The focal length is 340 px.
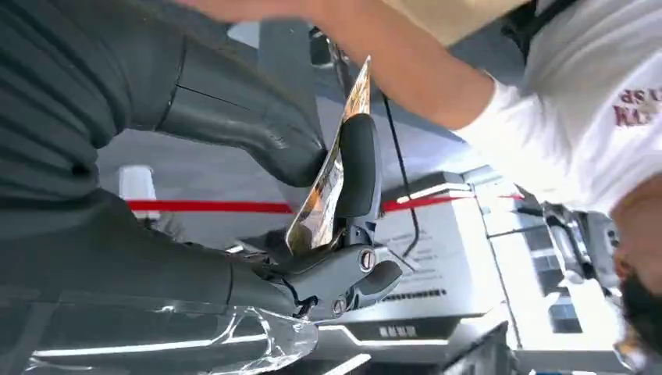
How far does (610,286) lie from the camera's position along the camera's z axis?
1360 millimetres

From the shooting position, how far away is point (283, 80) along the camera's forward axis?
1.25 metres

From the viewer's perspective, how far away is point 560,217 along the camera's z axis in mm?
1622

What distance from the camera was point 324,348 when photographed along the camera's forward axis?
5250 millimetres

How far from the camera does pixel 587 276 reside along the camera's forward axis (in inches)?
60.43
